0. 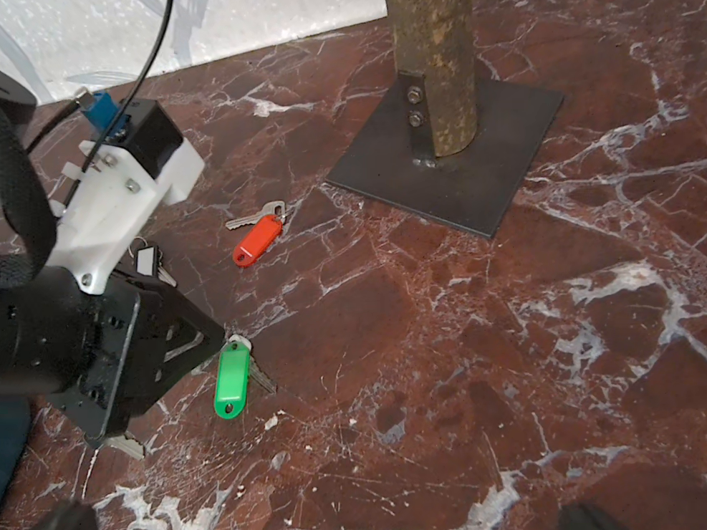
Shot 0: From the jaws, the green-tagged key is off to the left as seen in the photo.
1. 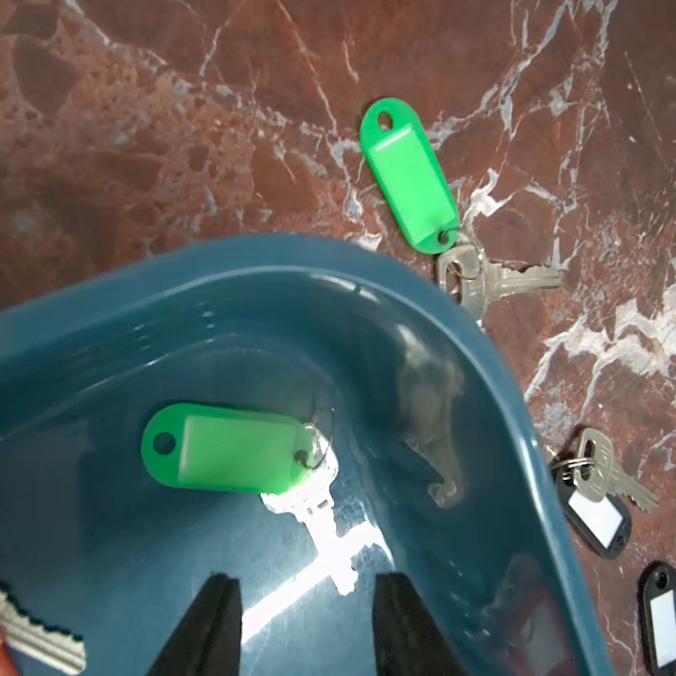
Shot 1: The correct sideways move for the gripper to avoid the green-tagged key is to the right.
